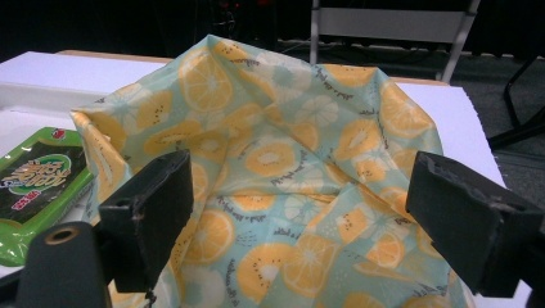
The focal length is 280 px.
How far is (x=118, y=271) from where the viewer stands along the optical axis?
0.067 meters

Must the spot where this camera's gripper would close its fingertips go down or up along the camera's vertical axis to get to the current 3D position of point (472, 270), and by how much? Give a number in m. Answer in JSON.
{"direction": "down", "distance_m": 0.022}

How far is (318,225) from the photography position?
20.8 centimetres

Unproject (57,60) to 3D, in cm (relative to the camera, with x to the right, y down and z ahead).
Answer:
(-40.5, -17.5, 52.3)

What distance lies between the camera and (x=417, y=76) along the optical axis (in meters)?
1.692

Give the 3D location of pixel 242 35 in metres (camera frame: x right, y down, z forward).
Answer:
(-0.217, -0.865, 2.034)

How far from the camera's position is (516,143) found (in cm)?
131.0

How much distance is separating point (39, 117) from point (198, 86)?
0.316 metres

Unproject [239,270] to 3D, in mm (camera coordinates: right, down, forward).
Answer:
(-24, 85, 204)

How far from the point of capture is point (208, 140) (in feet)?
0.836

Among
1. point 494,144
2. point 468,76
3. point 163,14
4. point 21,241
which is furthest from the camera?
point 468,76

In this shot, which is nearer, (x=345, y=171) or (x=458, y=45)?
(x=345, y=171)

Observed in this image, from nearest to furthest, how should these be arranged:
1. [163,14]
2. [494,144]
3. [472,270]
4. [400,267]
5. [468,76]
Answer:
[472,270], [400,267], [494,144], [163,14], [468,76]

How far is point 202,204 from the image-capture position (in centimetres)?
21.5

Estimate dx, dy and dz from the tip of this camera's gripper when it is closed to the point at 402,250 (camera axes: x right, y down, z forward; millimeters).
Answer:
(73, 54, 61)

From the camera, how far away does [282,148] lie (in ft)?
0.884

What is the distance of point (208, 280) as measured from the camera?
0.199m

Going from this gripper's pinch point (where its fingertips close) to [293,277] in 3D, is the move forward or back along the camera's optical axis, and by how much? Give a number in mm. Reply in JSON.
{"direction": "forward", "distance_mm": 67}

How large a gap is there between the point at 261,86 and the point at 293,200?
0.331ft

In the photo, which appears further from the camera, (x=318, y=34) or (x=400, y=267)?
(x=318, y=34)

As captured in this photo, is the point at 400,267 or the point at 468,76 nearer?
the point at 400,267

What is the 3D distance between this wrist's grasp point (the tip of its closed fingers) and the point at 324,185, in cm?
13.9

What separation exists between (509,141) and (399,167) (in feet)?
4.573

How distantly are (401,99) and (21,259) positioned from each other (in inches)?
12.13

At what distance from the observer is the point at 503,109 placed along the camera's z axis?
60.08 inches

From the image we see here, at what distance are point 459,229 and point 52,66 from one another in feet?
2.137

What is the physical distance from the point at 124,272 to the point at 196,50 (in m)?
0.170
